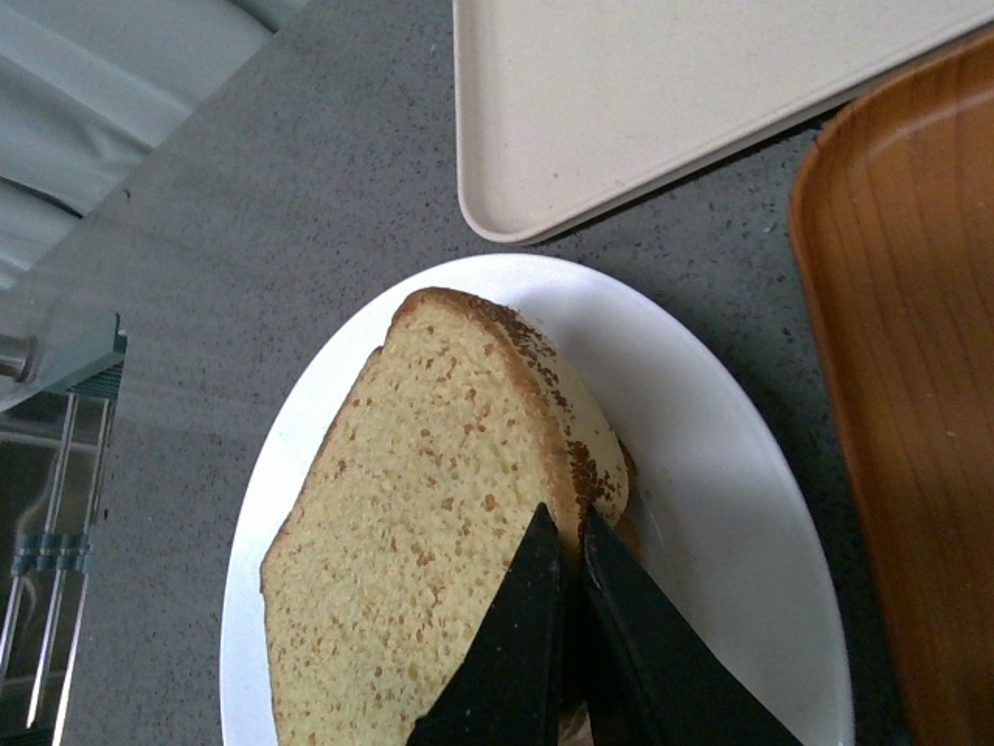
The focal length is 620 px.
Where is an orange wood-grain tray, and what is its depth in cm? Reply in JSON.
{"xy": [892, 201], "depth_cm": 14.8}
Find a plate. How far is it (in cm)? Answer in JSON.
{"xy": [730, 540], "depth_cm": 13.0}
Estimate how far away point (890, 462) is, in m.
0.137
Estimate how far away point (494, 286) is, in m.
0.186
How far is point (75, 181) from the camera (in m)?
0.576
